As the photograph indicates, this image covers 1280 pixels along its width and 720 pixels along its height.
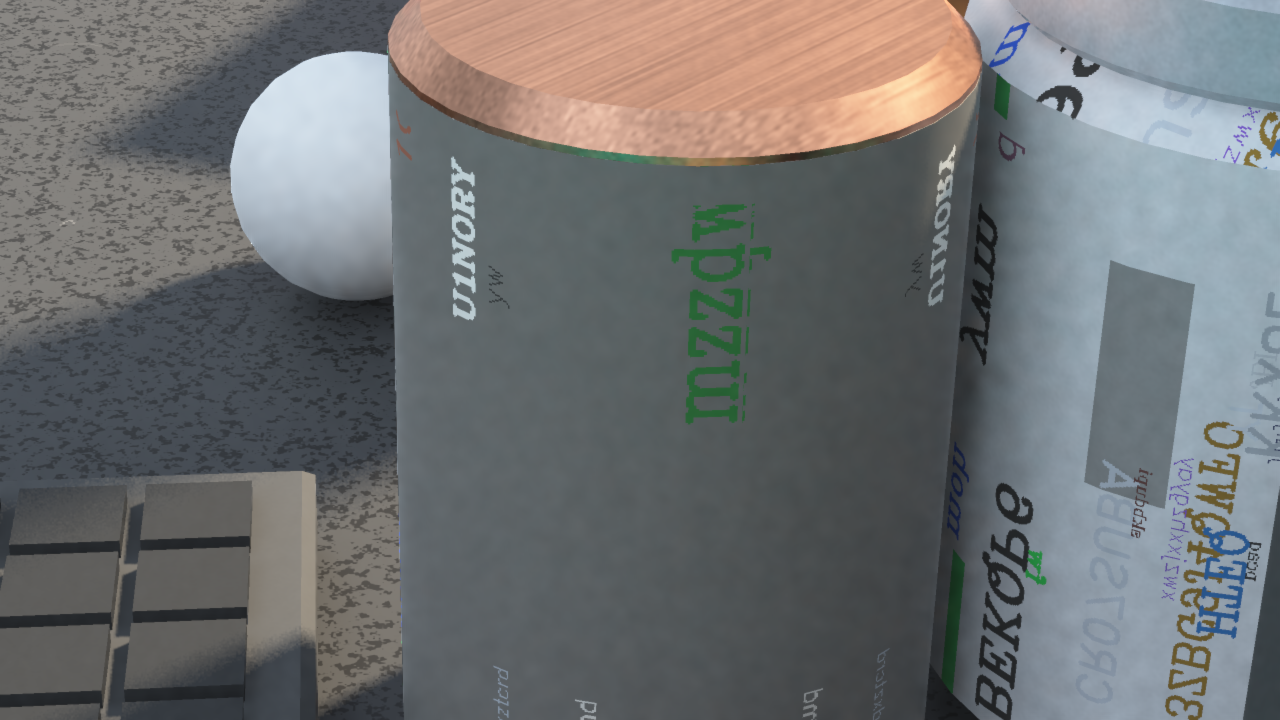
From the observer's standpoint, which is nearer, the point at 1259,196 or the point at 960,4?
the point at 1259,196

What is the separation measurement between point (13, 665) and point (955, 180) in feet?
0.476

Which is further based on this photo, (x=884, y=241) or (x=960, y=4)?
(x=960, y=4)

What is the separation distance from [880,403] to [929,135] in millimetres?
34

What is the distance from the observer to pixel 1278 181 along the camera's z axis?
316 millimetres

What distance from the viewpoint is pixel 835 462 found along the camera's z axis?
32.5 cm

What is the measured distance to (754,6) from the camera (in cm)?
33.2

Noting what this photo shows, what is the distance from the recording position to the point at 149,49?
60.9cm

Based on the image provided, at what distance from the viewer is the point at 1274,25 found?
12.26 inches

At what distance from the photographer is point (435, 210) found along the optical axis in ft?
1.049

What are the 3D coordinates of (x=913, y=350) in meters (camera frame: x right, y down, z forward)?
(0.034, -0.001, 0.327)

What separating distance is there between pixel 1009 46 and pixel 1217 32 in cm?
3.4

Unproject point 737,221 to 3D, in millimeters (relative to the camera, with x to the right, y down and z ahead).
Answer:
(11, -16, 304)

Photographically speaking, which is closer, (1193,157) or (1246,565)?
(1193,157)

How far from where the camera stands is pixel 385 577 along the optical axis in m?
0.416

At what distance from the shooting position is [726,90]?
0.307 meters

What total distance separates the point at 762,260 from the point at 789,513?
3.5cm

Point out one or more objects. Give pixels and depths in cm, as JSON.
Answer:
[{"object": "ball", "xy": [320, 176], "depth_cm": 47.1}]
